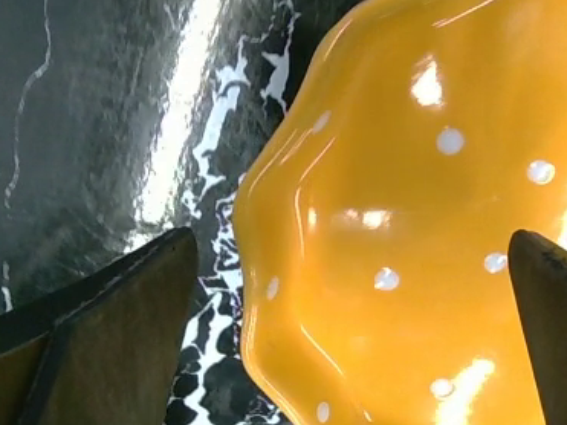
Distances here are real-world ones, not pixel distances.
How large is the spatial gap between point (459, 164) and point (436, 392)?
7.8cm

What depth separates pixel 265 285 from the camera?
6.49 inches

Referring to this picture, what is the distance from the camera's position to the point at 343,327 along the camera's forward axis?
18.0 centimetres

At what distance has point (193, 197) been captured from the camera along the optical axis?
0.714ft

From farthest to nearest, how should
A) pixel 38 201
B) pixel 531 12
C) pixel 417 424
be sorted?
pixel 38 201
pixel 417 424
pixel 531 12

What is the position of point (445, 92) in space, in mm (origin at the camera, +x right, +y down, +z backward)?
(42, -31, -148)

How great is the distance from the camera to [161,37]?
0.198 metres

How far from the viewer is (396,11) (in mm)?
131

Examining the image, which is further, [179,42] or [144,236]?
[144,236]

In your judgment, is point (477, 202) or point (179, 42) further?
point (179, 42)

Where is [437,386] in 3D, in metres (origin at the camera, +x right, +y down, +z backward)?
(0.050, 0.056, -0.190)

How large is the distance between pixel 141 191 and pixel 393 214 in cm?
9.7

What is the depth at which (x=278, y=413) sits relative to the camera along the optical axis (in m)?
0.249

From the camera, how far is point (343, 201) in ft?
0.530

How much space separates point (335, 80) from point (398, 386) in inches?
4.04

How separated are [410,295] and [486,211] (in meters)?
0.034

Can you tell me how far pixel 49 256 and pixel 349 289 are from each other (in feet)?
0.387

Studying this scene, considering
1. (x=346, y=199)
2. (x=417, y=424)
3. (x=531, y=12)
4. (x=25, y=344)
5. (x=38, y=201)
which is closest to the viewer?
(x=25, y=344)

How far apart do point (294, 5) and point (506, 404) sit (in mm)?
148

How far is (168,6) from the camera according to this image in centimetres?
19.4

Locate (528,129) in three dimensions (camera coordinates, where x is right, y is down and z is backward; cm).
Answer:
(6.5, -2.2, -15.1)

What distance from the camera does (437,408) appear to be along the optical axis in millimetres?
193

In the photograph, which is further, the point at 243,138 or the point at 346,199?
the point at 243,138
